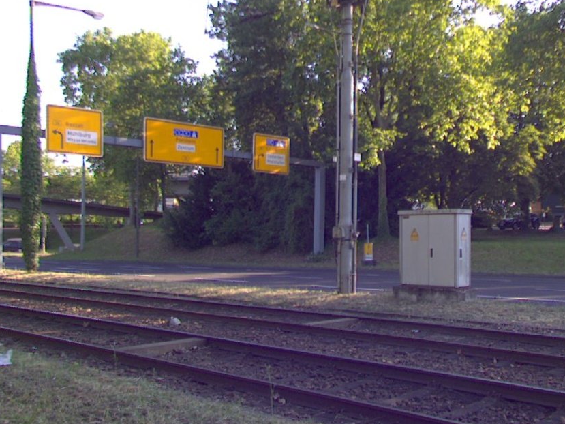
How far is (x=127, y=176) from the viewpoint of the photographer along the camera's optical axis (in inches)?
2271

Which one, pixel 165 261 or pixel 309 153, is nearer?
pixel 309 153

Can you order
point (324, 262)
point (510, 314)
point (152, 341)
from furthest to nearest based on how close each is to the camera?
1. point (324, 262)
2. point (510, 314)
3. point (152, 341)

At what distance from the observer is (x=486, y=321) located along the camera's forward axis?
1098 centimetres

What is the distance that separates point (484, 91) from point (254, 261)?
1899cm

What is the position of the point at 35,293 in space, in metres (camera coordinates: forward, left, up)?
(20.31, 7.11, -2.30)

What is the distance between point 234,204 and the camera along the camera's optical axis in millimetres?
49382

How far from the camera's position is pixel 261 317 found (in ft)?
44.3

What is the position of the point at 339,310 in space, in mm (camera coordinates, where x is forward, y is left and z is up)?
(13215, -1118, -1877)

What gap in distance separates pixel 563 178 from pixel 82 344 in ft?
165

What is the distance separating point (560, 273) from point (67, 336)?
74.4 feet

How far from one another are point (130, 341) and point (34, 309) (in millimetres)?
5885

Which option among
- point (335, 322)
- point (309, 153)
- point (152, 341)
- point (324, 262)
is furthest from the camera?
point (309, 153)

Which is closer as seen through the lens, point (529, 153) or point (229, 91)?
point (529, 153)

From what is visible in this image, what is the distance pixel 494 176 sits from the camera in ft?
142

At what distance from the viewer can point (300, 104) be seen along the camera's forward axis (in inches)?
1858

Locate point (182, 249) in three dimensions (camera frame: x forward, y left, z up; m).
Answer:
(50.83, 7.22, -2.74)

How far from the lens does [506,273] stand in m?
29.2

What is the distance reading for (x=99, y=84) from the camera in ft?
209

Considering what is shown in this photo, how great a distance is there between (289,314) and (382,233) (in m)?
27.5

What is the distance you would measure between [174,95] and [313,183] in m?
12.6

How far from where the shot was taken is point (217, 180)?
5158cm

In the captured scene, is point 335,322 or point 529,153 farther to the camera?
point 529,153
